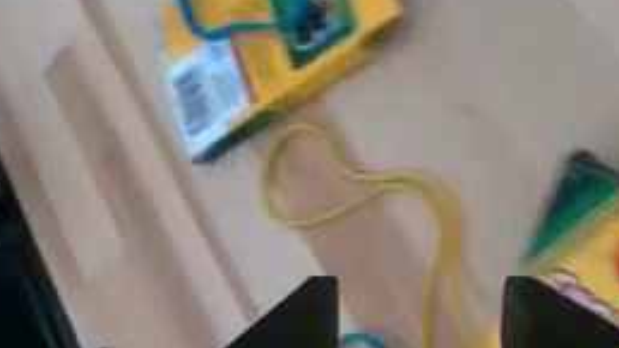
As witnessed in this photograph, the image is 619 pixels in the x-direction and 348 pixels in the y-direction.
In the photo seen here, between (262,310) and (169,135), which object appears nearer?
(262,310)

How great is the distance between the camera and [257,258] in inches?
12.74

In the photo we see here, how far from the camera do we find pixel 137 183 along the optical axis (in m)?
0.37

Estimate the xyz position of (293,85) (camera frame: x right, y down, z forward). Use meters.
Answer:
(-0.006, -0.034, 0.303)

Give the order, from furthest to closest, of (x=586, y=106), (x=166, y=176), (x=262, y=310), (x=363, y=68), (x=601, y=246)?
1. (x=166, y=176)
2. (x=262, y=310)
3. (x=363, y=68)
4. (x=586, y=106)
5. (x=601, y=246)

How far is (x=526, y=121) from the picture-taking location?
0.850 ft

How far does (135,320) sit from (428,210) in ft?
0.52

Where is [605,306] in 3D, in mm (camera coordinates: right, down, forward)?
(87, 39, 224)

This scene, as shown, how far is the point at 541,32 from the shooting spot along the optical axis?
0.26m

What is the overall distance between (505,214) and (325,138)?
8.0 cm

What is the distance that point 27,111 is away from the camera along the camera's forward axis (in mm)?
424

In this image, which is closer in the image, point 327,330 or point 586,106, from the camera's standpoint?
point 327,330

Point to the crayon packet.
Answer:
(586,258)

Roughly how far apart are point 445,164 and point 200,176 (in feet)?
0.39

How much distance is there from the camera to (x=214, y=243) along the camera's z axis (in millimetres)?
339

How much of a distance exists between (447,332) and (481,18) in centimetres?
11.1

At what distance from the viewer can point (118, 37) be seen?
384 mm

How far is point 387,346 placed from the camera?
0.29m
